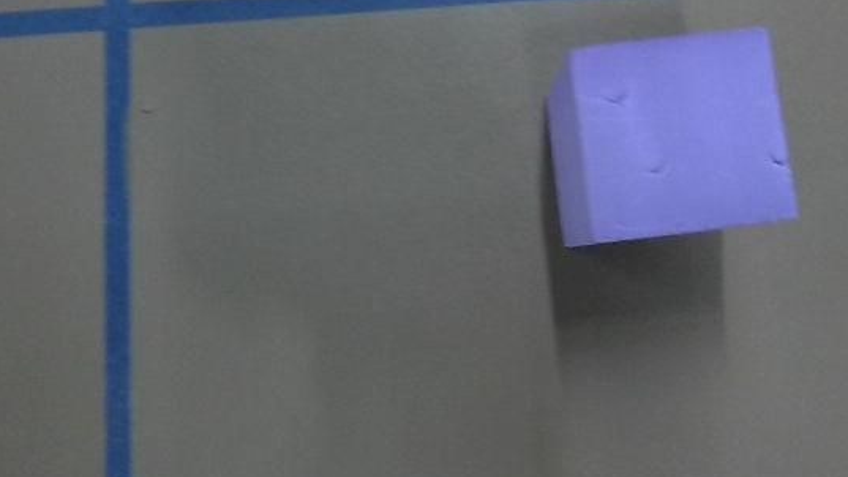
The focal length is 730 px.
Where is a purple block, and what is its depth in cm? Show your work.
Location: (667, 136)
Opposite edges: (656, 38), (681, 232)
Size in pixels = √((681 - 656)² + (232 - 38)²) = 196 px
Actual size ≈ 6.0 cm
Distance = focal length · actual size / size in pixels = 730 · 6.0 / 196 = 22.3 cm
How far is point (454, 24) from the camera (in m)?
0.285
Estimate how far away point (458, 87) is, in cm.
28.3
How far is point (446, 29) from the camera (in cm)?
28.5
